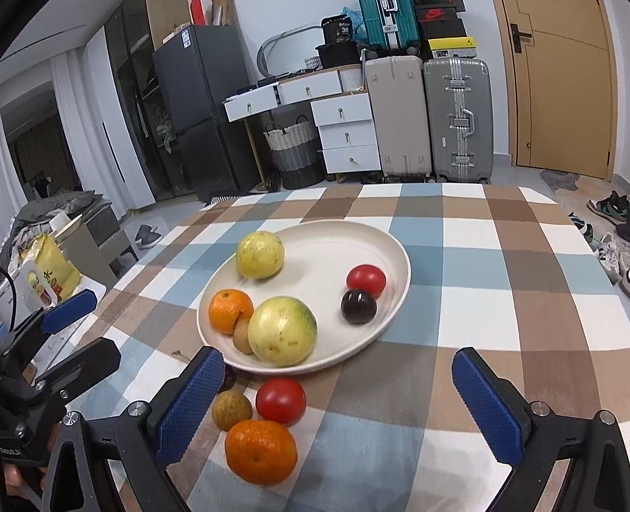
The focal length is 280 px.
- what is distance between the point at x=158, y=263 and the orange located at x=261, y=451
Give it in cm. Just the number.
= 48.2
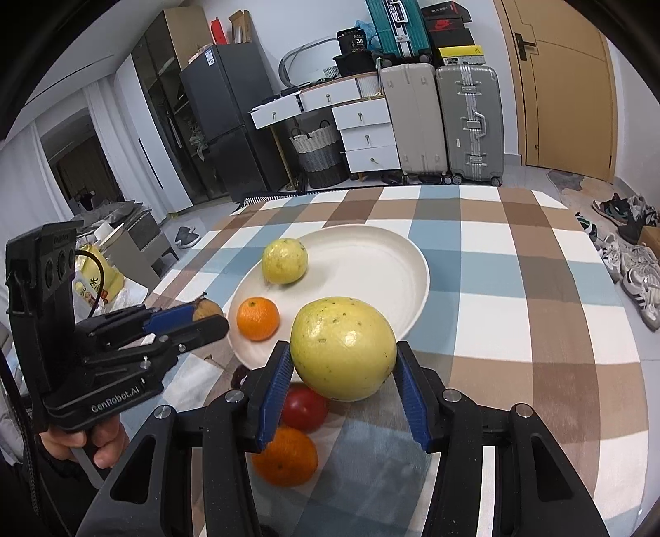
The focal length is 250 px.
- what is distance between the orange located at x=285, y=457 and the point at x=137, y=207
Give it in cm. Just the number.
= 233.5
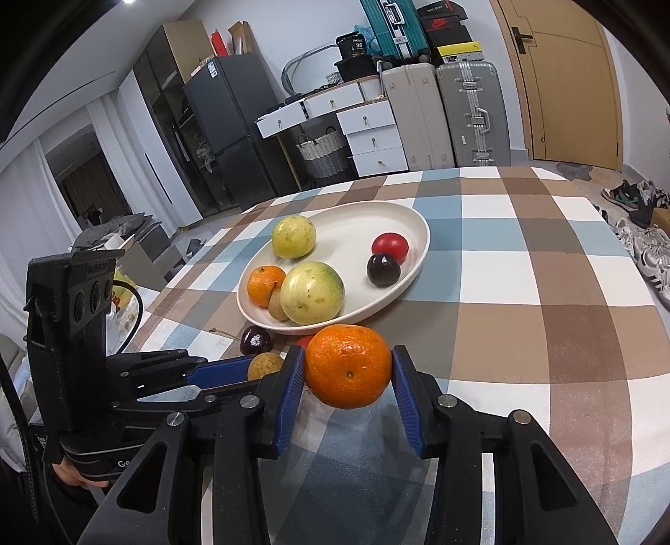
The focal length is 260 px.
- what is distance between the tangerine located at x=348, y=371 and the point at x=255, y=104
Give it in cm. Just the number.
= 306.5
